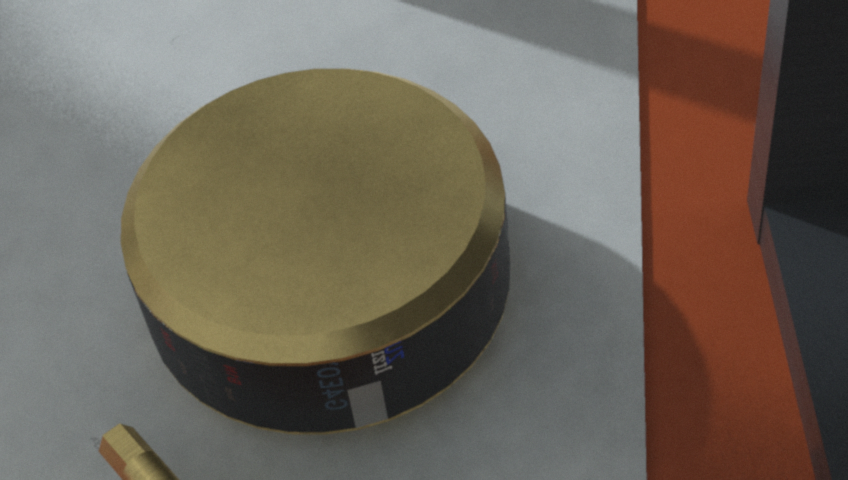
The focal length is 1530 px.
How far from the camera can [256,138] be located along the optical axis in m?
0.344

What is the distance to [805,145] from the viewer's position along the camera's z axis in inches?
13.15

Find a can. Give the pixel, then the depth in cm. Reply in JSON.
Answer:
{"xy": [320, 249], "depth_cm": 32.2}

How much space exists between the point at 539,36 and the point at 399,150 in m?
0.086

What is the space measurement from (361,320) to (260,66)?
0.123 m

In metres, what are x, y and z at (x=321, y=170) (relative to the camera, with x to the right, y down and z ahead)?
(-0.023, -0.015, 0.336)

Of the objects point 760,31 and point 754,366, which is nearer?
point 754,366

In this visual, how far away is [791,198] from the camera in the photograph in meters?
0.347

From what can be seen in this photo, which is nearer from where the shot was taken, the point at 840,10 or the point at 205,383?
the point at 840,10

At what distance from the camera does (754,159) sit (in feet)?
1.160

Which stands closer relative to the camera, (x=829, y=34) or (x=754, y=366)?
(x=829, y=34)

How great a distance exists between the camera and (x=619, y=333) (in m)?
0.345

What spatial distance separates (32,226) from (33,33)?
72 millimetres

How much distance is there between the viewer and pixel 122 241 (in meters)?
0.333

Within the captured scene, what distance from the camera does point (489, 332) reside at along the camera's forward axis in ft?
1.109

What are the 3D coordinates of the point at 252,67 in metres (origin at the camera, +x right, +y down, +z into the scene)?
(-0.046, -0.046, 0.410)

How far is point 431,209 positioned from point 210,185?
50mm

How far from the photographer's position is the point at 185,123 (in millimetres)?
349
